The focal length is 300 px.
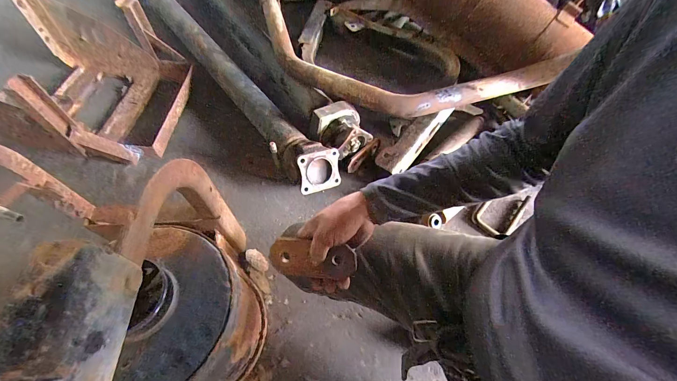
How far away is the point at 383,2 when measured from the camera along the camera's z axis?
107.2 centimetres

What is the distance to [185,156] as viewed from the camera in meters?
0.93

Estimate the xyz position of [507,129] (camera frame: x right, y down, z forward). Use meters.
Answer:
(0.227, -0.081, 0.397)

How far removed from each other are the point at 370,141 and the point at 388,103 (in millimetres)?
121

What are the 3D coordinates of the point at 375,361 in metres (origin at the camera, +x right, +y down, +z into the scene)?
(0.079, 0.367, 0.637)

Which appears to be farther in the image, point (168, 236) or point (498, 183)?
point (168, 236)

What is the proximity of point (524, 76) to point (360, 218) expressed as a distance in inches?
29.23

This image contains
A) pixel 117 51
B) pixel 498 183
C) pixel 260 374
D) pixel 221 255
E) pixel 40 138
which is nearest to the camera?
pixel 498 183

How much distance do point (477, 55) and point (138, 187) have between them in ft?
3.68

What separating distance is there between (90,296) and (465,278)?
1.403 ft

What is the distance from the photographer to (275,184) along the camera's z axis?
2.835 feet

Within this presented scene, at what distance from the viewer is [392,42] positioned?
1160 millimetres

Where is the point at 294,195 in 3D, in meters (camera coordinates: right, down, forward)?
(-0.127, 0.014, 0.849)

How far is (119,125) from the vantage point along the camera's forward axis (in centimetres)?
94.9

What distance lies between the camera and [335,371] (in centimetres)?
62.8

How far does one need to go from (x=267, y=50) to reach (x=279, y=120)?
1.387 ft

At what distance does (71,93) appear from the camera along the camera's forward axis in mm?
1003

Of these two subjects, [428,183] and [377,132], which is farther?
[377,132]

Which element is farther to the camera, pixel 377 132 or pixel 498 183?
pixel 377 132

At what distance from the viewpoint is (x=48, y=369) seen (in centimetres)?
19.9

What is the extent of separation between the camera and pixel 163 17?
113.6cm

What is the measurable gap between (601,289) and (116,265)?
1.218 ft

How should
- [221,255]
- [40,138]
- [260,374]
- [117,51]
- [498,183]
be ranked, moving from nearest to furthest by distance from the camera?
[498,183] → [221,255] → [260,374] → [40,138] → [117,51]
